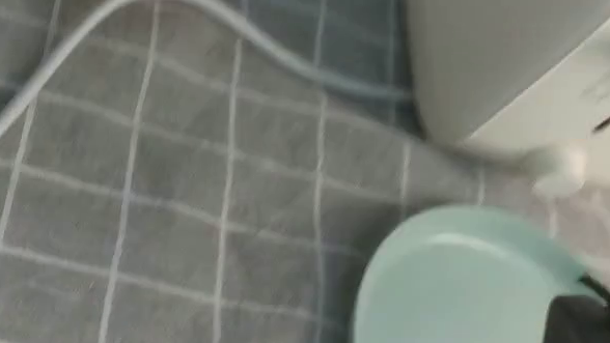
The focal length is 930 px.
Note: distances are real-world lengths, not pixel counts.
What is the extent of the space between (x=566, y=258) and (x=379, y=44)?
154mm

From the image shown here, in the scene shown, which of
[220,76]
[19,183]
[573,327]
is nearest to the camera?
[573,327]

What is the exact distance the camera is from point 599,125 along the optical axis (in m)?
0.471

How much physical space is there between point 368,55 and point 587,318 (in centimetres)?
42.2

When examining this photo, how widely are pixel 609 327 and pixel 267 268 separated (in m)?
0.324

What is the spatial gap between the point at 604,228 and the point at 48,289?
331 mm

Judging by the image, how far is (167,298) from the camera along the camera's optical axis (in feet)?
1.284

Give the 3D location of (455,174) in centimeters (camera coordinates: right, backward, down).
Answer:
(8.4, -52.8, 0.1)

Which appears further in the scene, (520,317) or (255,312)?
(520,317)

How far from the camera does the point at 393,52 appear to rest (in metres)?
0.537

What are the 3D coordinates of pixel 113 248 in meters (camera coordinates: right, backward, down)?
(-0.080, -0.387, 0.032)

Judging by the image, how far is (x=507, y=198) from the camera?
0.530 m

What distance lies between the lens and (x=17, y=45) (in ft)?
1.338

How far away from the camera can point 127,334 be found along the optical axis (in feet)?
1.224

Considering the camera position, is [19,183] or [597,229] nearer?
[19,183]

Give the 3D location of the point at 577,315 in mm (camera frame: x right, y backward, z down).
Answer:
(31, -111, 16)

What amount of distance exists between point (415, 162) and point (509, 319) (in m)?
0.095

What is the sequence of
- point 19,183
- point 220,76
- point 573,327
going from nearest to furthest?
point 573,327 < point 19,183 < point 220,76

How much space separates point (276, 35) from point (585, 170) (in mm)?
177

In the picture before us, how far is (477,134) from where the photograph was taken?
0.475m

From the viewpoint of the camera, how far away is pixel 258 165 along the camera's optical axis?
17.97 inches

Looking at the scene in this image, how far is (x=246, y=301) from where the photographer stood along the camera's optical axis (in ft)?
1.355

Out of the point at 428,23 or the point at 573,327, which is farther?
the point at 428,23
